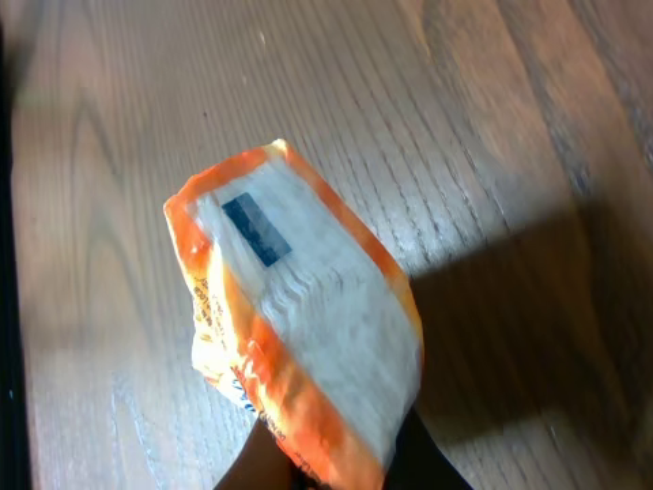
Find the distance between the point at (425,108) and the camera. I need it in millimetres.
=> 129 millimetres
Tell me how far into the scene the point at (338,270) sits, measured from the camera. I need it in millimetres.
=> 70 millimetres
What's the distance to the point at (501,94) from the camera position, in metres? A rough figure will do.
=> 0.11 metres
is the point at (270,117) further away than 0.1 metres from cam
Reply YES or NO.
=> YES
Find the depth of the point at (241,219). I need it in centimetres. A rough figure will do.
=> 7 centimetres
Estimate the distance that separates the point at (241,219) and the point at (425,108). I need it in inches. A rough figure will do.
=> 3 inches
